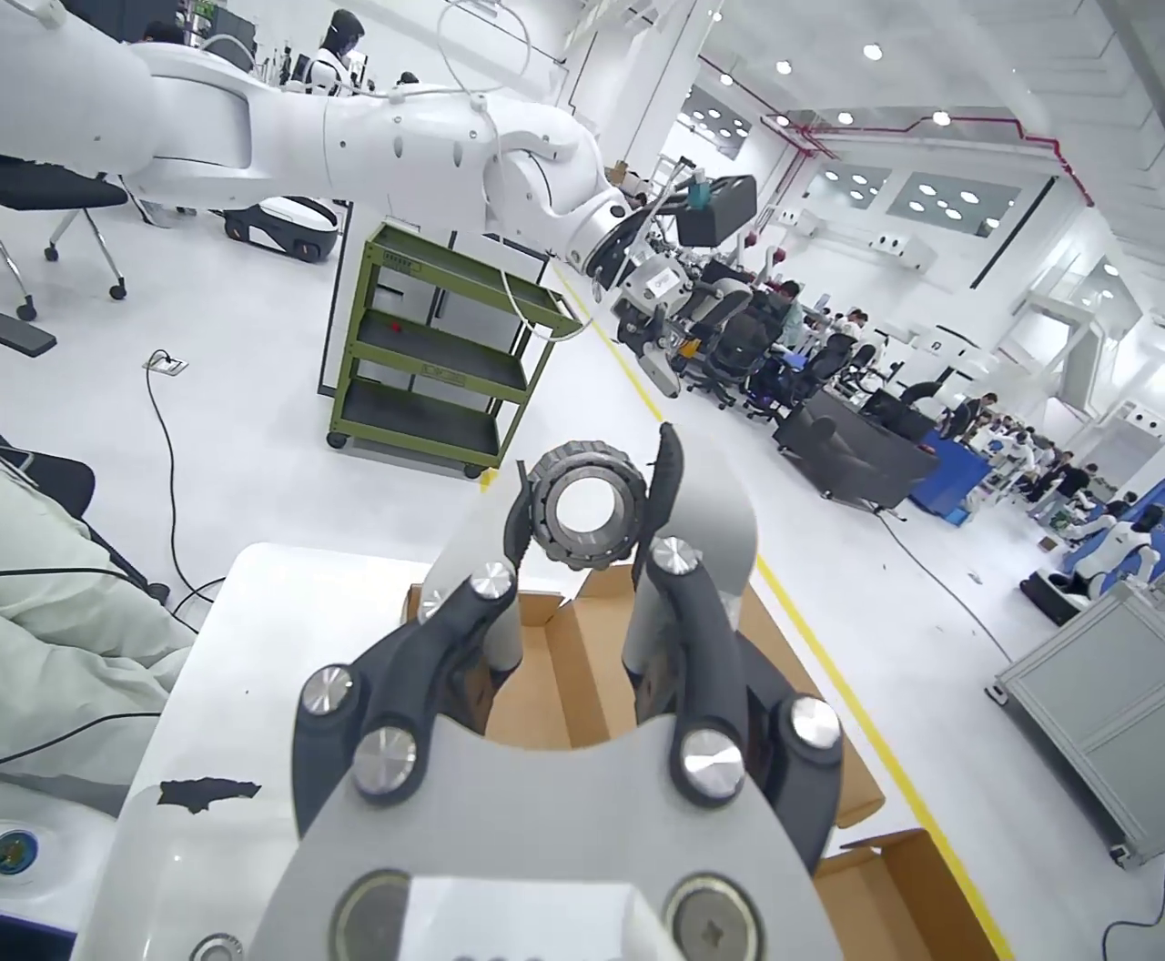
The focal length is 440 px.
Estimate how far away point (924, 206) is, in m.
5.312
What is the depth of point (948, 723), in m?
1.743
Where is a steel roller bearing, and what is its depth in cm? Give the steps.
Position in the image: (572, 461)
Edge pixels: (586, 442), (591, 568)
Apparent size = √((591 − 586)² + (568 − 442)²) = 126 px
Physical size ≈ 3.6 cm
Depth = focal length × physical size ÷ apparent size = 440 × 3.6 ÷ 126 = 12.6 cm
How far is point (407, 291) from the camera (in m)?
1.612
